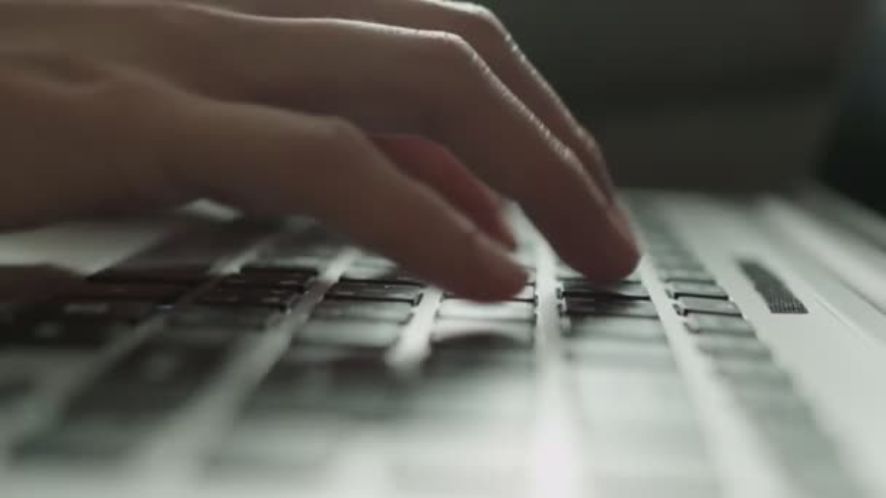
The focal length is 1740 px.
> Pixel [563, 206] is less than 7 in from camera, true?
No.
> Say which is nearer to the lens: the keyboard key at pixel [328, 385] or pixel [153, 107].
The keyboard key at pixel [328, 385].
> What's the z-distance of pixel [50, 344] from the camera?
18.6 cm.
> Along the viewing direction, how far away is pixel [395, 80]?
22.1 cm.
